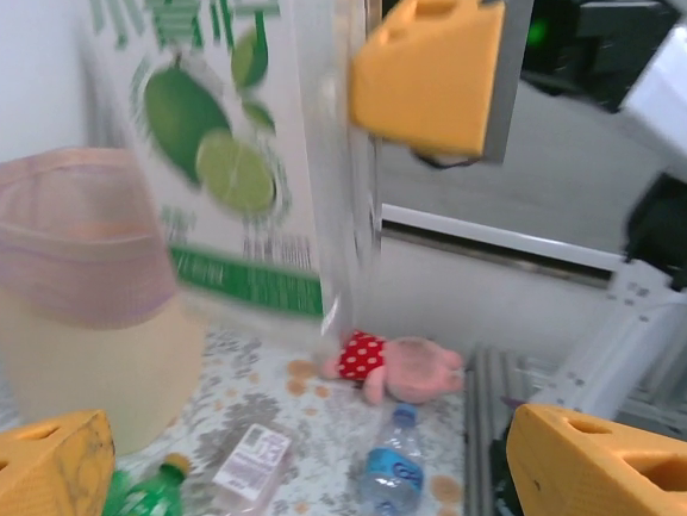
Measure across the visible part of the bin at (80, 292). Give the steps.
Actual size ≈ 37.3 cm
Edges: (35, 155), (139, 449)
Size in pixels = √((139 − 35)² + (449 − 155)²) = 312 px
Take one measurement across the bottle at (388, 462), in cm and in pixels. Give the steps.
Actual size ≈ 6.4 cm
Edges: (368, 456), (422, 473)
Size in pixels = √((422 − 368)² + (473 − 456)²) = 57 px
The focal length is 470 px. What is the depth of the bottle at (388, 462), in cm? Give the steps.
Distance = focal length × actual size / size in pixels = 470 × 6.4 / 57 = 52.8 cm
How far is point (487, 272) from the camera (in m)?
0.841
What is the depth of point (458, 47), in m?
0.105
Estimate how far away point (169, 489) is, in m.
0.477
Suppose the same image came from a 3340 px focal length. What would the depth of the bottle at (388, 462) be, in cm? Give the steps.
Distance = focal length × actual size / size in pixels = 3340 × 6.4 / 57 = 375.0 cm
